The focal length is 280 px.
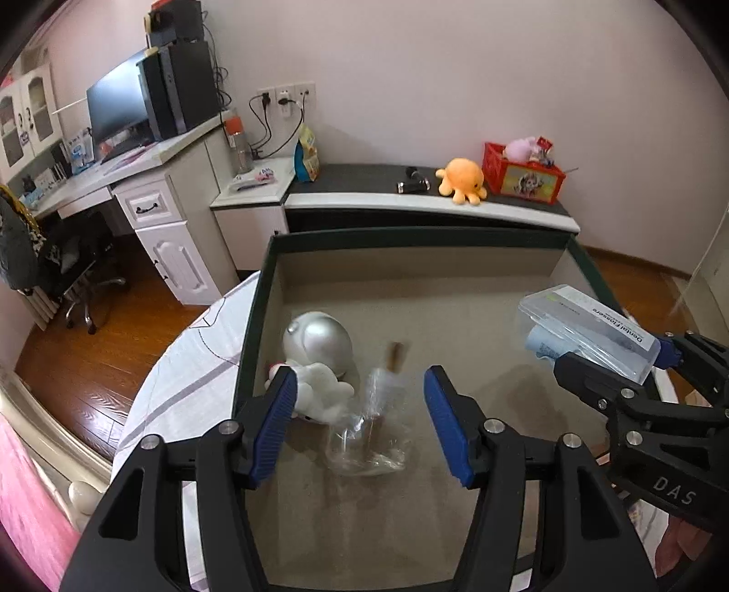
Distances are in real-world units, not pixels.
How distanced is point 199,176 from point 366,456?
1040 mm

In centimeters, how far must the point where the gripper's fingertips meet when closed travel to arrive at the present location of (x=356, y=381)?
6.1

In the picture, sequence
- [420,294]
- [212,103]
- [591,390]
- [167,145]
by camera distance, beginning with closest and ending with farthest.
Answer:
[591,390]
[420,294]
[167,145]
[212,103]

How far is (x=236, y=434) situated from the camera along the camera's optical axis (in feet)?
0.23

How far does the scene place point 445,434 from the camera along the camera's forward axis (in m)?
0.09

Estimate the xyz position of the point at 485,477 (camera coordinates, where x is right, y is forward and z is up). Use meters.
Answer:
(0.036, 0.061, -0.050)

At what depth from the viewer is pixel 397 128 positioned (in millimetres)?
1012

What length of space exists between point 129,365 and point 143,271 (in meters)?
0.68

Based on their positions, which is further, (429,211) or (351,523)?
(429,211)

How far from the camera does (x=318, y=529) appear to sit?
12.3cm

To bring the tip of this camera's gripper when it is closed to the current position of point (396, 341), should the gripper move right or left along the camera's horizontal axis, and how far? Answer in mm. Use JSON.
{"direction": "right", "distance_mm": 29}

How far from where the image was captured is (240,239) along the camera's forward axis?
1.05 meters

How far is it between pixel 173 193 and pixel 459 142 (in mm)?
1134

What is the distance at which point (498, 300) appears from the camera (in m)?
0.23

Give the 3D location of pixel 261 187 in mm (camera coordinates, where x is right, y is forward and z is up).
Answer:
(-364, 957, 424)

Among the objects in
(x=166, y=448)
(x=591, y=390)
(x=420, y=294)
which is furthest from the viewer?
(x=420, y=294)

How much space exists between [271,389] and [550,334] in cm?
13.9

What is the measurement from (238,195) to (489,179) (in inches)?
39.86

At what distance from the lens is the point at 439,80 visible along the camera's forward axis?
83.0cm

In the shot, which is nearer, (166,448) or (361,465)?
(166,448)

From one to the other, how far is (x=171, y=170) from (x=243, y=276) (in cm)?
63.3

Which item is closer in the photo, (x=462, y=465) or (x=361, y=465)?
(x=462, y=465)

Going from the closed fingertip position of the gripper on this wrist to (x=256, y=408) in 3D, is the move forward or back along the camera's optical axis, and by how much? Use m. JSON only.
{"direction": "back", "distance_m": 0.044}

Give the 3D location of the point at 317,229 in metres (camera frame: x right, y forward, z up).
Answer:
(-0.149, 1.008, 0.260)

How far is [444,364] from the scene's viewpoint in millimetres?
194

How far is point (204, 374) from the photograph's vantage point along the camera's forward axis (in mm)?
192

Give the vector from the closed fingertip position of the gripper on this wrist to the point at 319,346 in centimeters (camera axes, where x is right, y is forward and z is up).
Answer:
(-2.2, 2.5, 0.9)
